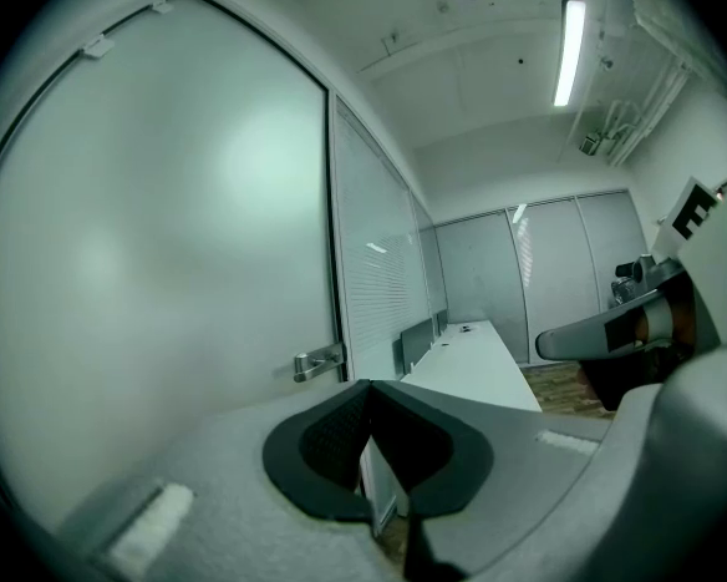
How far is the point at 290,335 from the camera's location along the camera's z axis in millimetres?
453

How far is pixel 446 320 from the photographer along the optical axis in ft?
7.442

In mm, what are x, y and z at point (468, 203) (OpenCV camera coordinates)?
(1571, -1308, 2445)

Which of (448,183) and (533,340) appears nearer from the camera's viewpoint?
(533,340)

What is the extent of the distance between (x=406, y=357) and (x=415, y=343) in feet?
0.570

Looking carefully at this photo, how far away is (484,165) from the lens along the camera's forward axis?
7.463ft

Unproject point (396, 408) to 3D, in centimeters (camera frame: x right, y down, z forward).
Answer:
(1.5, 5.5, 8.0)

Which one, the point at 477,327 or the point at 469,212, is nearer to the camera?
the point at 477,327

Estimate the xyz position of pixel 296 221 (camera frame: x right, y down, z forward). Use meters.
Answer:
(-0.196, -0.206, 0.519)

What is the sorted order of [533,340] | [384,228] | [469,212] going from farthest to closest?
[469,212] → [533,340] → [384,228]

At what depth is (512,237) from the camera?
2.129m

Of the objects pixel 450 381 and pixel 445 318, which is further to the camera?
pixel 445 318

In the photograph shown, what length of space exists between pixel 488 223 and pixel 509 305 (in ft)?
3.926

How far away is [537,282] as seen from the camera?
1.939 meters

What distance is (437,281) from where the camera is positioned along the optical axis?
7.187 ft

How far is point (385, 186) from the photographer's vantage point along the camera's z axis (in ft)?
3.911

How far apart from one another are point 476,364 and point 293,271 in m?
1.014

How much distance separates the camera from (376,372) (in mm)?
765

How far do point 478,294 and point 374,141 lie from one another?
2268 mm

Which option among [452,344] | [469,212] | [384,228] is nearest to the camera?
[384,228]

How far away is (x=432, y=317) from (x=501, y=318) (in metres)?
1.330

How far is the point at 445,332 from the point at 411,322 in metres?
0.983

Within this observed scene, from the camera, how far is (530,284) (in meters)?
1.984
